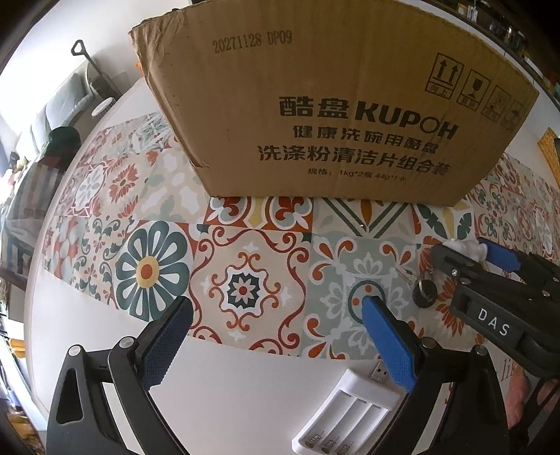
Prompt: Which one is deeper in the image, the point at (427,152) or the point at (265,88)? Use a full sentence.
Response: Between the point at (427,152) and the point at (265,88), the one that lies farther from the camera is the point at (427,152).

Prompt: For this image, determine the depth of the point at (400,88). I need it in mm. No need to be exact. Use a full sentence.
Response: The estimated depth of the point at (400,88) from the camera is 69 mm.

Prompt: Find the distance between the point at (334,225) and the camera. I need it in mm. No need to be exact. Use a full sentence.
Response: From where the picture was taken, the point at (334,225) is about 165 mm away.

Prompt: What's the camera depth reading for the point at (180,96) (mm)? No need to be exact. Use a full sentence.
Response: In camera coordinates, the point at (180,96) has a depth of 83 mm.

